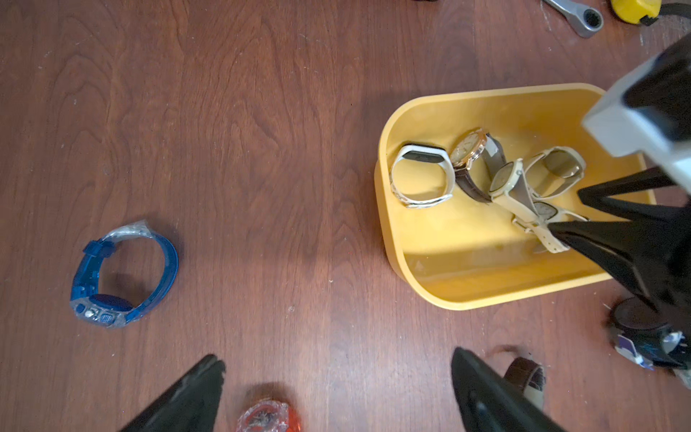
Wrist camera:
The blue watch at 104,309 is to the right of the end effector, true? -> no
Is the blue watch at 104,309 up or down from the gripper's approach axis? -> down
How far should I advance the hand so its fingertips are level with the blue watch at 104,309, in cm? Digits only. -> 7.2
